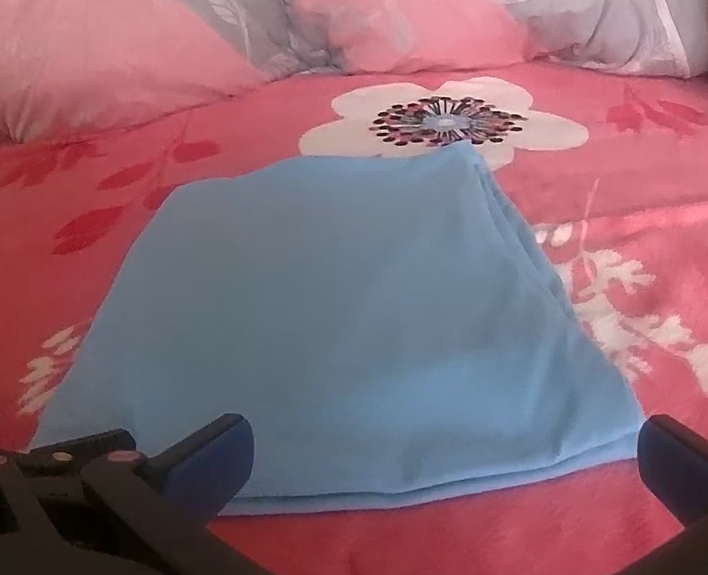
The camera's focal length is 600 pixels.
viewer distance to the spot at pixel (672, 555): 2.3 inches
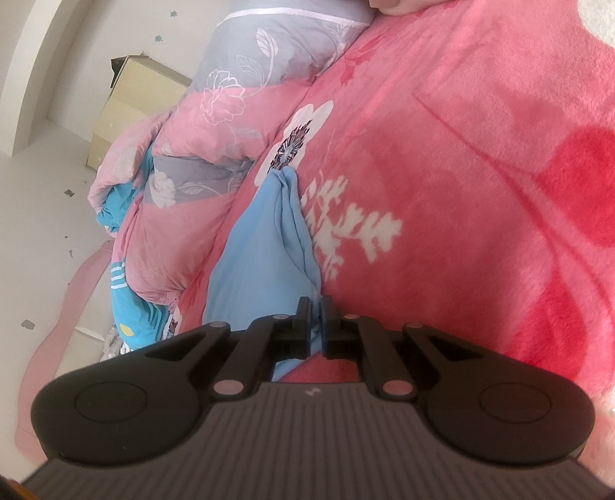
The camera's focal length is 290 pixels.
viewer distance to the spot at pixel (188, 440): 1.5 inches
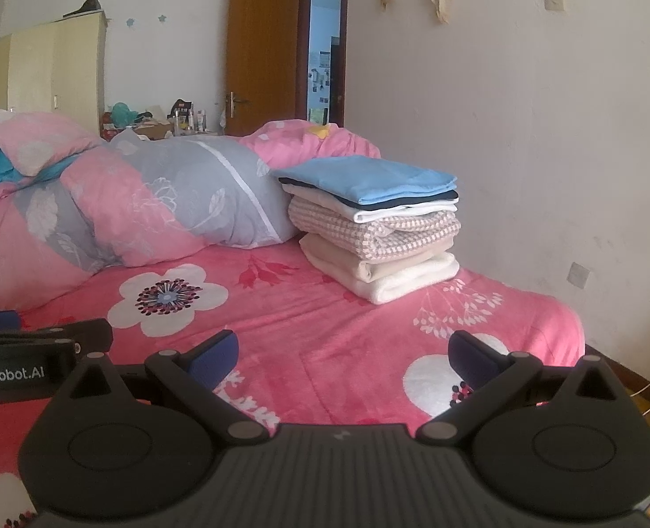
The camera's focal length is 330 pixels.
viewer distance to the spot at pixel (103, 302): 22.1 inches
